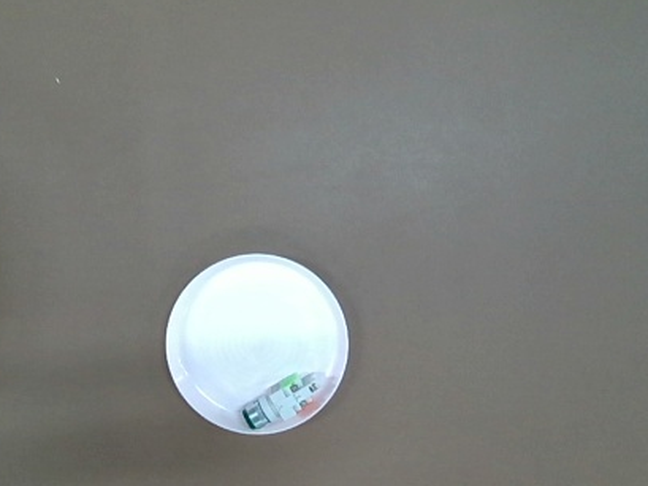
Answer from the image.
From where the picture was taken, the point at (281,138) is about 62.8 cm away.
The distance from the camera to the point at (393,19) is 63.4 cm.
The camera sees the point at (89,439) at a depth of 61.7 cm.
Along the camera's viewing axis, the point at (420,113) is 63.7 cm out.
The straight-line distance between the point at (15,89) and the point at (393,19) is 38.8 cm.
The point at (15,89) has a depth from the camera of 61.1 cm.
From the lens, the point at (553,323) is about 64.7 cm away.
